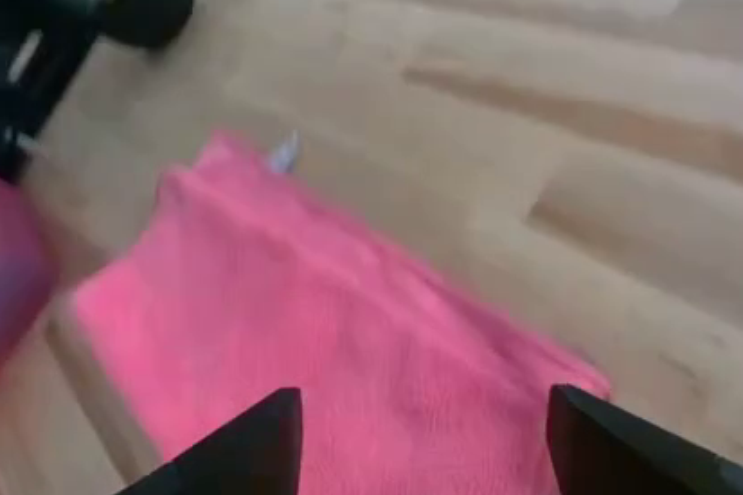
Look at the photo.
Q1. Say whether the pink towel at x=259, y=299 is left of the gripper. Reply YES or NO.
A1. YES

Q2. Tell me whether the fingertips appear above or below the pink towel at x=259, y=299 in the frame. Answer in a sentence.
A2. In the frame, the fingertips are below the pink towel at x=259, y=299.

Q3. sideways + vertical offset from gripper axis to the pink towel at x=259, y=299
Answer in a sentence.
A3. Move 7.3 cm left and 4.9 cm down.

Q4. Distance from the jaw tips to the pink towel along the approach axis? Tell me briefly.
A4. Around 20.1 cm forward.

